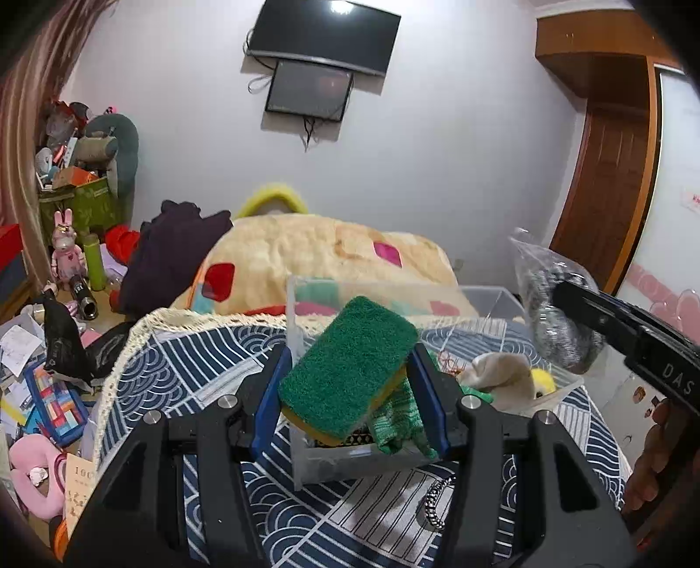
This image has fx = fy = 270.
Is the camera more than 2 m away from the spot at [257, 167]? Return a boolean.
false
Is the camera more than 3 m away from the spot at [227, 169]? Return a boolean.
false
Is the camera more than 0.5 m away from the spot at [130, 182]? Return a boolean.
true
